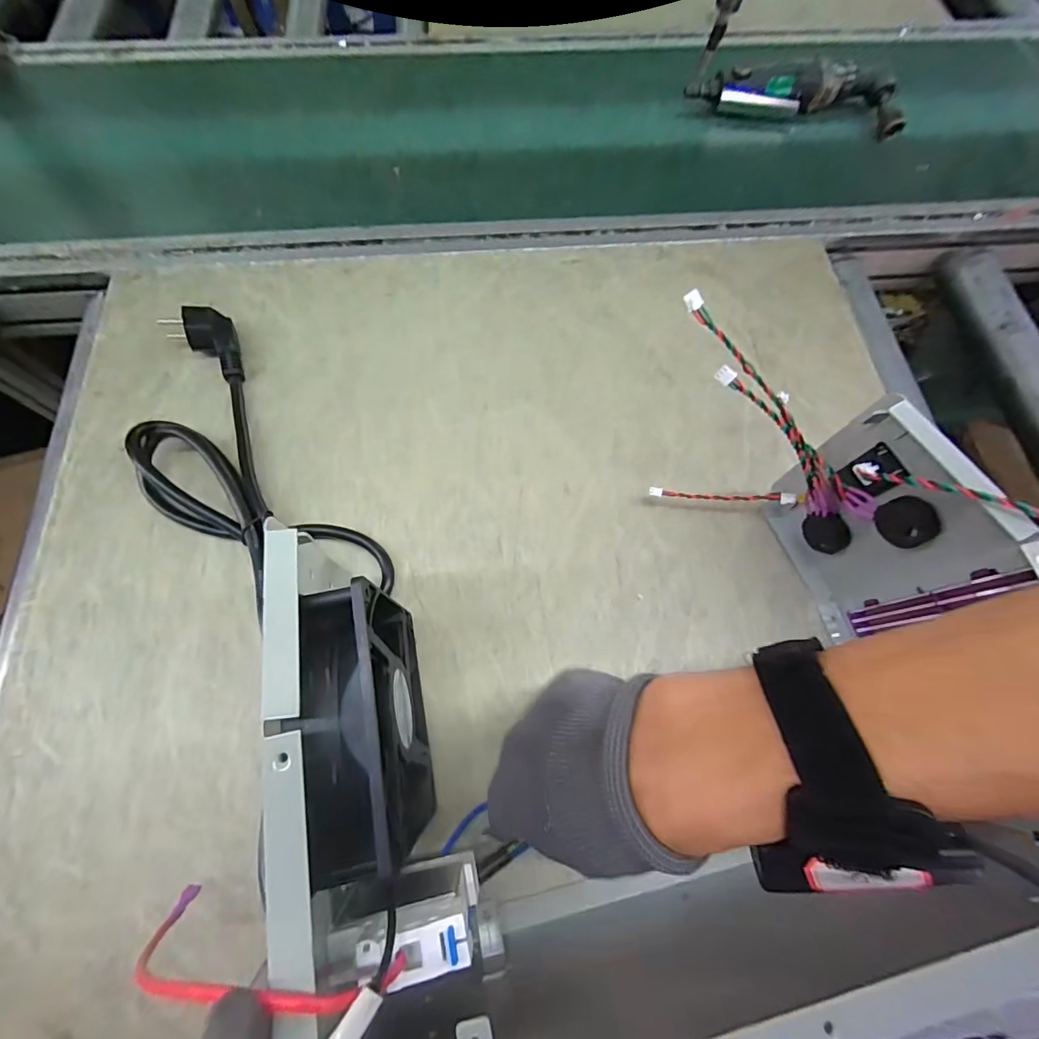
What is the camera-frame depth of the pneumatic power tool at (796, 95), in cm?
54.2
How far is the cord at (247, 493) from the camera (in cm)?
36.4
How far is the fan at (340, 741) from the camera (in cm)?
25.5
